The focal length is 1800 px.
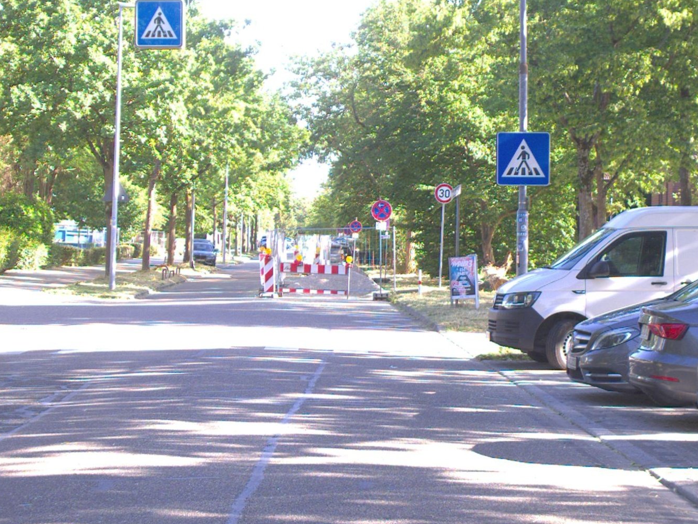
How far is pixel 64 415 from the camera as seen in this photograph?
15.6 m

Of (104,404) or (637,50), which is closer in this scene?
(104,404)

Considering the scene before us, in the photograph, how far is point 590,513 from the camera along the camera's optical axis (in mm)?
10384

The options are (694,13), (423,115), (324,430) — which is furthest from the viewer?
(423,115)

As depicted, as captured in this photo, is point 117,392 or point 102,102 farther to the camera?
point 102,102

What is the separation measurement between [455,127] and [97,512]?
49.7 metres

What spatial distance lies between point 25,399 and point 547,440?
19.3 feet

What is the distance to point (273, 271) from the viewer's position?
58.9 meters

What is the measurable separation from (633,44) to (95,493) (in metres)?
27.5

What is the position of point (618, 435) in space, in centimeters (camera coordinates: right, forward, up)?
(223, 1491, -143)

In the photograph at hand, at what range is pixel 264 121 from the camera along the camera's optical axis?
75.4 metres

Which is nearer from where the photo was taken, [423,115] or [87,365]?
[87,365]

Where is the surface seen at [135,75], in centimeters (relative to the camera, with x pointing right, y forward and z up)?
(-646, 5453, 561)

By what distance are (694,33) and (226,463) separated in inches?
1074

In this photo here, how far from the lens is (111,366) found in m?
22.1

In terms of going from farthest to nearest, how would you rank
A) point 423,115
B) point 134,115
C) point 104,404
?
point 423,115, point 134,115, point 104,404

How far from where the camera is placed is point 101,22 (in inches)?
2440

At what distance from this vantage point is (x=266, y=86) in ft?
241

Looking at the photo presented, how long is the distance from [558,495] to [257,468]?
6.89ft

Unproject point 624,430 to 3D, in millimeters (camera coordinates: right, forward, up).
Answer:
(2341, 15329, -1424)

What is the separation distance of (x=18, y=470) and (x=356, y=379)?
8676 millimetres

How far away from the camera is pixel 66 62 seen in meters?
57.9

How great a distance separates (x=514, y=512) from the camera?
1036 cm
